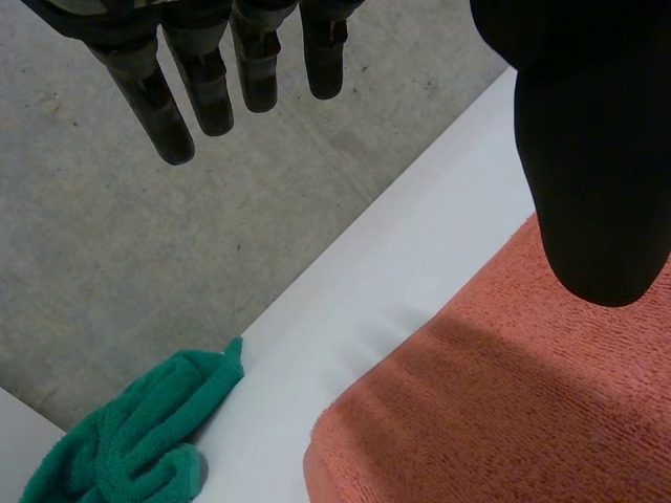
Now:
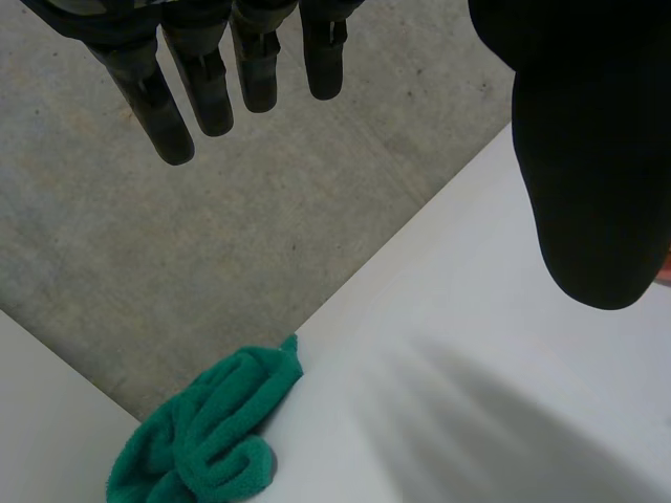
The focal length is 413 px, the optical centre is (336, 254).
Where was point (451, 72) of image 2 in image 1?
[396, 70]
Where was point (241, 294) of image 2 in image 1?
[183, 297]
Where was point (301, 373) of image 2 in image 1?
[241, 375]
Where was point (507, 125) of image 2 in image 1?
[454, 122]
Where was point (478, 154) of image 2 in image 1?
[424, 152]
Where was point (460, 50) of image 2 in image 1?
[405, 49]
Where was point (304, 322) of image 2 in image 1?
[250, 324]
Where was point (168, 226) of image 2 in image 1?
[101, 227]
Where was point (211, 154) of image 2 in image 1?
[147, 150]
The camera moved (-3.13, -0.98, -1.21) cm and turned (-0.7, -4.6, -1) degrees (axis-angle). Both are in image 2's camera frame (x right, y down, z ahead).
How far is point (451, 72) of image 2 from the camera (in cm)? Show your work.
In image 1: (396, 70)
Lens distortion: small
With the camera's turn undone = (396, 70) rotated by (0.7, 4.6, 1) degrees = (434, 62)
Parallax in x = 434 − 451 = -17 px
Pixels from centre = 434 − 336 = 98 px
Depth = (focal length × move right − pixels from centre × move ahead) ÷ parallax = (413 × (-3.13) − 98 × (-1.21)) ÷ (-17) = (-1292.69 − (-118.58)) ÷ (-17) = -1174.11 ÷ (-17) = 69.1 cm
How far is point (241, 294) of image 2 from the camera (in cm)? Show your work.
In image 1: (183, 297)
Lens distortion: small
With the camera's turn undone = (183, 297) rotated by (0.7, 4.6, 1) degrees = (219, 289)
Parallax in x = 219 − 241 = -22 px
Pixels from centre = 219 − 336 = -117 px
Depth = (focal length × move right − pixels from centre × move ahead) ÷ parallax = (413 × (-3.13) − (-117) × (-1.21)) ÷ (-22) = (-1292.69 − 141.57) ÷ (-22) = -1434.26 ÷ (-22) = 65.2 cm
